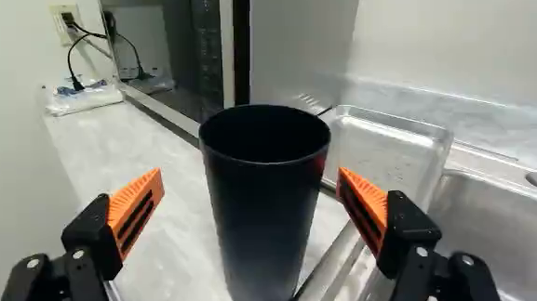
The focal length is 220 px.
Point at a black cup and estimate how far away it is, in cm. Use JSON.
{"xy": [262, 213], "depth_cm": 13.0}
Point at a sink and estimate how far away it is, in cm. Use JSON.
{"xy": [490, 237], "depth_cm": 36.0}
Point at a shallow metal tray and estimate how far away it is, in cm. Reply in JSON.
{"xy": [393, 148], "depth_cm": 45.0}
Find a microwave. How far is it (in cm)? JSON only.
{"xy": [304, 14], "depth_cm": 35.4}
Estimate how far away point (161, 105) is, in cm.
49.1
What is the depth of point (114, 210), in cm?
12.9
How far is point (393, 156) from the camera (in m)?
0.421
